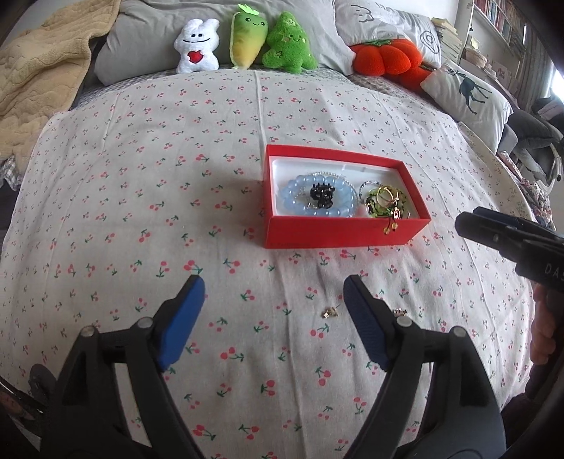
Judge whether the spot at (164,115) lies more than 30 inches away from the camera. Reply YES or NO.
NO.
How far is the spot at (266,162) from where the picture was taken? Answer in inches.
That's 8.7 inches.
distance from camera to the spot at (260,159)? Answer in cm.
Estimated at 28.1 centimeters.
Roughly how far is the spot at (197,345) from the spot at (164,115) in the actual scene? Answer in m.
Around 0.350 meters.
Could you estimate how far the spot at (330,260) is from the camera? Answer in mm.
Close to 213 millimeters.
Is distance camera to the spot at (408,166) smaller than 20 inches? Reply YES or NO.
YES.
